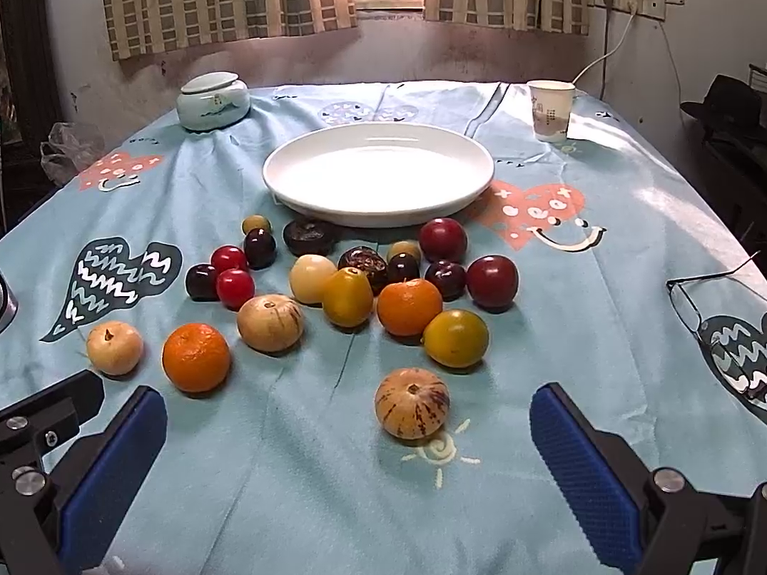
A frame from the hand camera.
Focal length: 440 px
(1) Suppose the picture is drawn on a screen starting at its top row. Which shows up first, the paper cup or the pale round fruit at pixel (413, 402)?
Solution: the paper cup
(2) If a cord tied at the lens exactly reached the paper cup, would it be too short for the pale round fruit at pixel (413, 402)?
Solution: no
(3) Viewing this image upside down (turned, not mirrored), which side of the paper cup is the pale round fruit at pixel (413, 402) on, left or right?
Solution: right
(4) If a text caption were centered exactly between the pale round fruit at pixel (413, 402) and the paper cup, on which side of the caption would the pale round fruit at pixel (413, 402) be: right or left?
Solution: left
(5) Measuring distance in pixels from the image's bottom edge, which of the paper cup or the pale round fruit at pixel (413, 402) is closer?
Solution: the pale round fruit
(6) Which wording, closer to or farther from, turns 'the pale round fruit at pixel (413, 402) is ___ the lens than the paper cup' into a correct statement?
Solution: closer to
